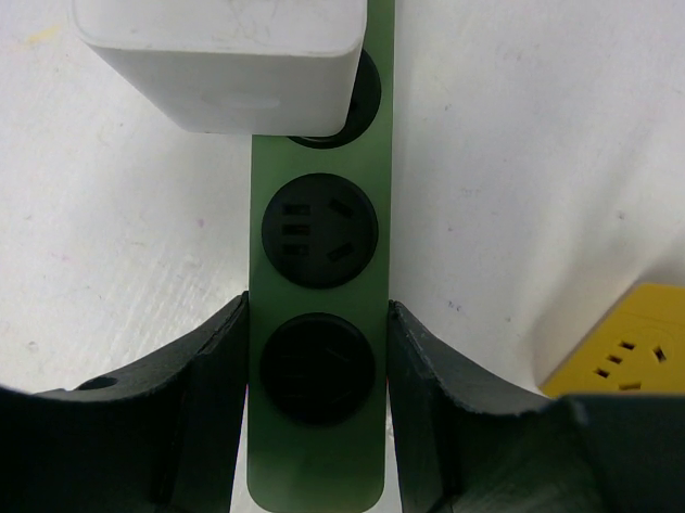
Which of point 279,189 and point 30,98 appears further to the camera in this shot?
point 30,98

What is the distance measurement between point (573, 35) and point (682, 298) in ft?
0.347

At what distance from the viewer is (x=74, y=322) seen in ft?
0.536

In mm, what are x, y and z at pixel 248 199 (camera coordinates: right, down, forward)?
(-36, -22, 164)

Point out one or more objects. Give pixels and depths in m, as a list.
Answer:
- power strip (319,440): 0.134 m
- white adapter (222,50): 0.076 m

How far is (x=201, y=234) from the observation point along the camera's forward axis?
164 millimetres

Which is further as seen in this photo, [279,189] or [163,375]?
[279,189]

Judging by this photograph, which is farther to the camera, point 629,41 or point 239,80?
point 629,41

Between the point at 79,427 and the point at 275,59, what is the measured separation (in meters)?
0.067

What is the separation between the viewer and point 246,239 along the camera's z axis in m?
0.164

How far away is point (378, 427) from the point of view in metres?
0.135

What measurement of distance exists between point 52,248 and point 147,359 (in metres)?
0.104

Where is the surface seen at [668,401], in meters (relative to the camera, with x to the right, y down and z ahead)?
(0.026, 0.012, 0.033)

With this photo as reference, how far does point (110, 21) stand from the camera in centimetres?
7.4

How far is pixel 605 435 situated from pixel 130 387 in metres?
0.069

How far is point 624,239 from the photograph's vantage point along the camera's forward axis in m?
0.166

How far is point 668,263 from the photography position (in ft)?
0.546

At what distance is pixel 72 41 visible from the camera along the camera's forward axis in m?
0.162
